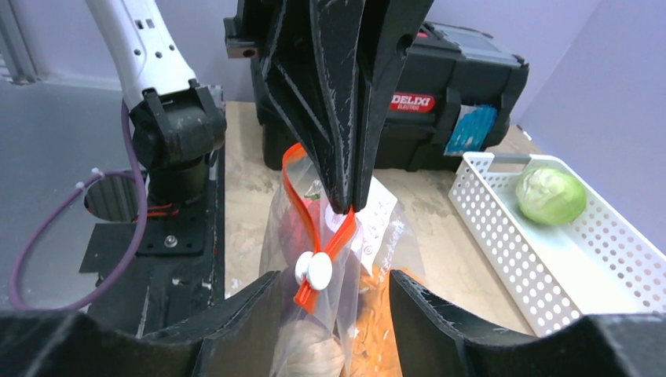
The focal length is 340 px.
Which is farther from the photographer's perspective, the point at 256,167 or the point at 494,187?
the point at 494,187

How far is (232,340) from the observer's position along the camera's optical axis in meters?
0.071

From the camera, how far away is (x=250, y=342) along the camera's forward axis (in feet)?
0.275

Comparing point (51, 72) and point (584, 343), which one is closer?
point (584, 343)

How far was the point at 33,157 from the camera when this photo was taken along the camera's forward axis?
434 millimetres

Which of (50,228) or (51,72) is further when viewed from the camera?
(51,72)

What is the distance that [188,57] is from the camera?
1.977ft

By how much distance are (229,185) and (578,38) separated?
798 millimetres

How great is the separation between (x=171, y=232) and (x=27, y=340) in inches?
15.82

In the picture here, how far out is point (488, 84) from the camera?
1.679ft

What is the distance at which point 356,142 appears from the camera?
0.150 meters

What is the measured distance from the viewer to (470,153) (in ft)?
1.758

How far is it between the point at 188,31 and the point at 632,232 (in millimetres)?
758

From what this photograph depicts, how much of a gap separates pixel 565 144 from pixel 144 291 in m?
0.850

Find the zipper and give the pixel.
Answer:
(314, 236)

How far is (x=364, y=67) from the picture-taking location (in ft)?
0.446

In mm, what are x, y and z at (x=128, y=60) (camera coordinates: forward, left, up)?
(323, 202, 127)

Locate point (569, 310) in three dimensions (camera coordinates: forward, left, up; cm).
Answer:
(36.6, -25.0, -12.8)
